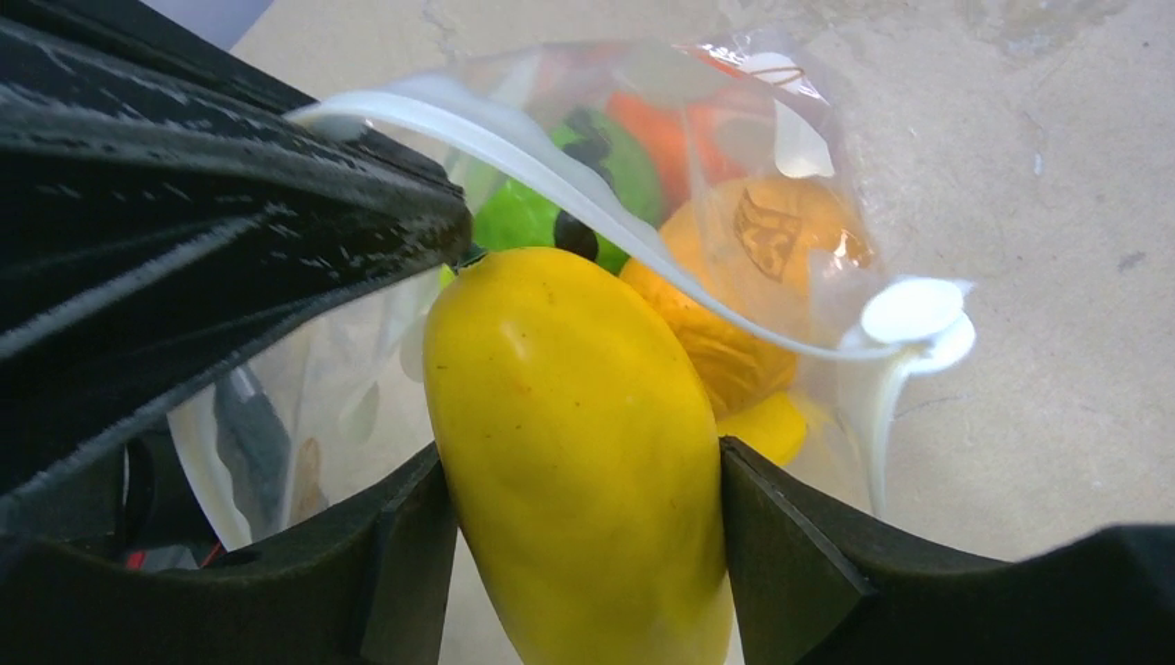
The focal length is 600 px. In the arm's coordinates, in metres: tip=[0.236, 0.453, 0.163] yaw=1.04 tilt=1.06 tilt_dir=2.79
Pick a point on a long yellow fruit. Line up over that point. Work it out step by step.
Long yellow fruit: at (582, 444)
Spot straight below the gripper: (590, 446)
Error right in the image: about 0.014 m
Error up in the image: about -0.001 m
Image right, in the arm's axes = (cos(yaw), sin(yaw)) = (cos(1.04), sin(1.04)) = (0.506, 0.862)
Image up, in the arm's axes = (-sin(yaw), cos(yaw)) = (-0.862, 0.506)
Move = error right * image right + error up * image up = 0.014 * (0.506, 0.862) + (-0.001) * (-0.862, 0.506) = (0.008, 0.012) m
New position = tip + move = (0.236, 0.453) + (0.008, 0.012) = (0.244, 0.465) m
Distance to move = sqrt(0.008^2 + 0.012^2) = 0.014 m
Already lined up (within 0.02 m)? 0.014 < 0.02, so yes
